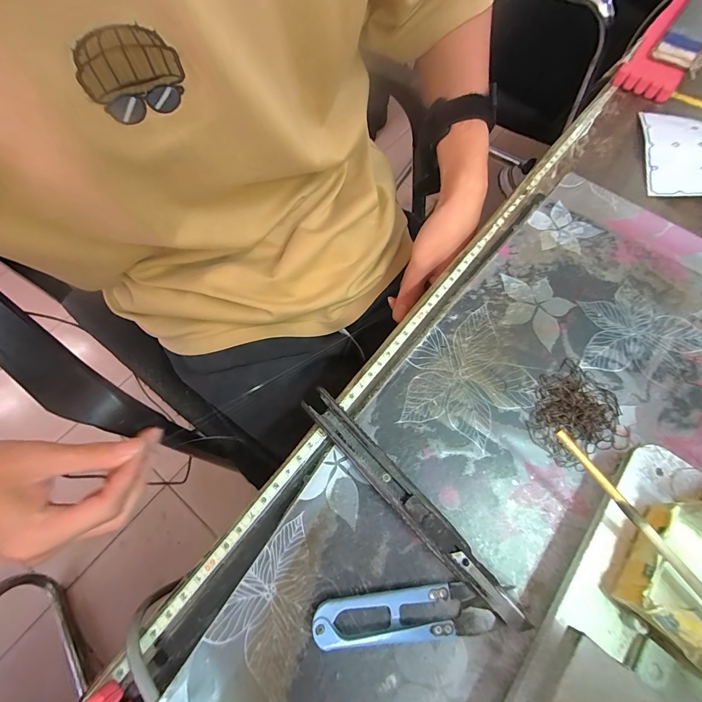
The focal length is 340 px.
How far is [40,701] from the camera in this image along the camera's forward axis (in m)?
0.715

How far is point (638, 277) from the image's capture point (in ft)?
0.850

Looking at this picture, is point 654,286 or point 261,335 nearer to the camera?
point 654,286

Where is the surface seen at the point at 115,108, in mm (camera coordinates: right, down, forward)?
(-124, -128, 177)

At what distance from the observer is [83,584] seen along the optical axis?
72.7cm

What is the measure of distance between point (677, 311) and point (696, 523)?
0.163m

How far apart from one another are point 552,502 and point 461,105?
32.3 cm

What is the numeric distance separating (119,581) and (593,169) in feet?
3.525

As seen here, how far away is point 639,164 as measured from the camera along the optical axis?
31.8 centimetres

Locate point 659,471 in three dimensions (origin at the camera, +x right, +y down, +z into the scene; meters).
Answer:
(0.167, 0.065, 0.182)

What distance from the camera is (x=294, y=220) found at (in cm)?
35.4

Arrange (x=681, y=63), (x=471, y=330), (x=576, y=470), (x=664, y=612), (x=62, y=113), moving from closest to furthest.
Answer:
(x=664, y=612), (x=62, y=113), (x=576, y=470), (x=471, y=330), (x=681, y=63)

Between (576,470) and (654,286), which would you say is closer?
(576,470)

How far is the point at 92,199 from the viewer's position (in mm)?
211

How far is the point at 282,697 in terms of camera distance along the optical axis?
16.0 centimetres

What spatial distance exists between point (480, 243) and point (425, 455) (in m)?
0.176

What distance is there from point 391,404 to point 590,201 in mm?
253

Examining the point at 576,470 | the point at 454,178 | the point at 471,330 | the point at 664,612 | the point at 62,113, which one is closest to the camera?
the point at 664,612

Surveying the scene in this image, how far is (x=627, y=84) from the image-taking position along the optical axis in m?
0.357

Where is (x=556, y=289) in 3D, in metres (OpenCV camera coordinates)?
(0.155, -0.046, 0.254)

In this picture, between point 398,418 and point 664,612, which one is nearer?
point 664,612

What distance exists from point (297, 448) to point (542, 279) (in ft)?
0.719

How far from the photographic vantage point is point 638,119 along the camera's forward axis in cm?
34.0
